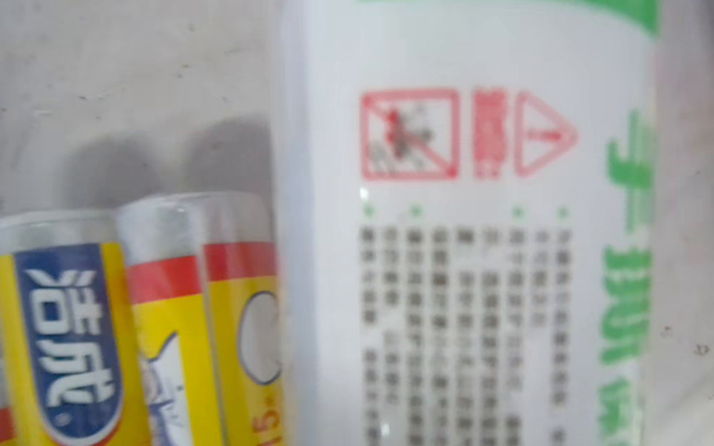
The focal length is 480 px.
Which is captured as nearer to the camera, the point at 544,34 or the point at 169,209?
the point at 544,34

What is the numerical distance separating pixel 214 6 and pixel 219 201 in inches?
2.94

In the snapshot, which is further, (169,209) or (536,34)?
(169,209)

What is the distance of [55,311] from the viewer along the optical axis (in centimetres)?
15.5

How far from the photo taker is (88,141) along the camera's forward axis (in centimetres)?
20.2

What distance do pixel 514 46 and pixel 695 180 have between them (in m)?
0.113

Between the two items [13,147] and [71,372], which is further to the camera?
[13,147]

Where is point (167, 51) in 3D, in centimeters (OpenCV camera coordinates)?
(-6.2, -5.4, 19.4)

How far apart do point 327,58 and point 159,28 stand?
0.513 ft

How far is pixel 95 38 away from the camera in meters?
0.204

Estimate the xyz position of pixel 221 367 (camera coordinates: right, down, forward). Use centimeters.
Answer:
(-3.5, 3.7, 13.9)

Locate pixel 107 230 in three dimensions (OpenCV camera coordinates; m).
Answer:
(-0.068, 0.003, 0.158)

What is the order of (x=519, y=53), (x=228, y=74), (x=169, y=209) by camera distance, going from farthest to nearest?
(x=228, y=74)
(x=169, y=209)
(x=519, y=53)

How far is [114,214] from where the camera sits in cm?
15.8

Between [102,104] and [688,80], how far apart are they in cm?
19.9

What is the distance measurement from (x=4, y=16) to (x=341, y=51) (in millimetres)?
208

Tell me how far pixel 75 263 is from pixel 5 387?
48mm

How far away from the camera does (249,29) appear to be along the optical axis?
183mm

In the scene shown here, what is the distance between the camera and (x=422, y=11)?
0.054m

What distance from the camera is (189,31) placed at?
0.191 metres

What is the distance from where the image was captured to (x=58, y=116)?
0.207 metres

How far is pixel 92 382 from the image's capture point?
15.3cm

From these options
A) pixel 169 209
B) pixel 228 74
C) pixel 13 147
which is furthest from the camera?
pixel 13 147
